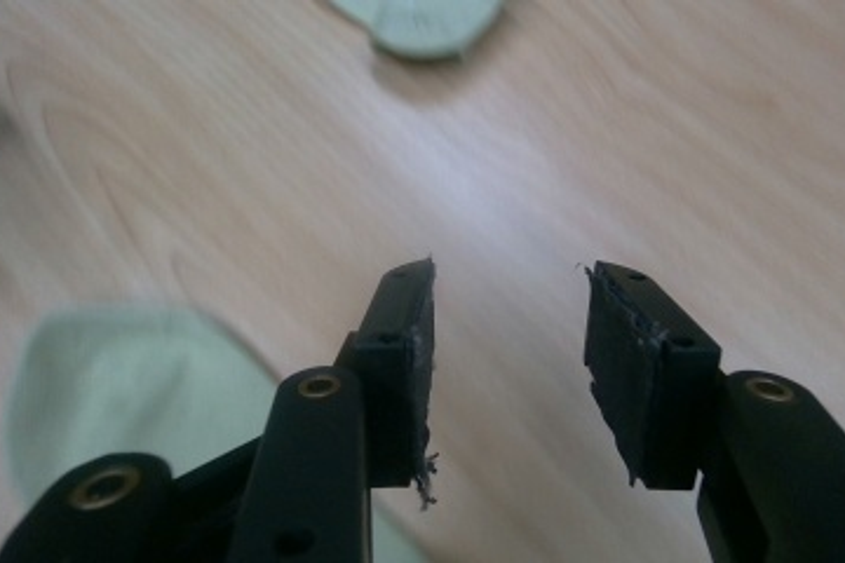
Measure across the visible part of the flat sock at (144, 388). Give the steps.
True size ≈ 8.3 cm
Opposite edges: (8, 416), (259, 365)
Size in the image = √((259 − 8)² + (416 − 365)²) = 256 px
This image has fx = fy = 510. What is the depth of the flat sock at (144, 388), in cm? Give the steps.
Depth = focal length × true size ÷ size in the image = 510 × 8.3 ÷ 256 = 16.5 cm
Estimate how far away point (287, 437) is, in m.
0.06
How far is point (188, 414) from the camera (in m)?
0.17
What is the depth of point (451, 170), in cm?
20.4
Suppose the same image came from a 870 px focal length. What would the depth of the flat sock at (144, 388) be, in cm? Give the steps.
Depth = focal length × true size ÷ size in the image = 870 × 8.3 ÷ 256 = 28.2 cm
